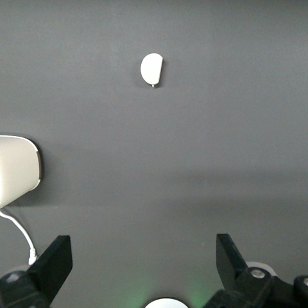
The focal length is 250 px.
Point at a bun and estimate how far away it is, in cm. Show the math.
Pixel: (151, 68)
Edges: (148, 83), (153, 53)
Span in the image = sqrt((153 - 148)**2 + (83 - 53)**2) = 30 px
Physical span ~ 6.5 cm
Depth = focal length * physical span / span in the image = 250 * 6.5 / 30 = 54.2 cm
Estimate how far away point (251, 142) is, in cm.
58.5
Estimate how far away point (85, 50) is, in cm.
55.1
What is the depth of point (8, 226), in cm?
64.8
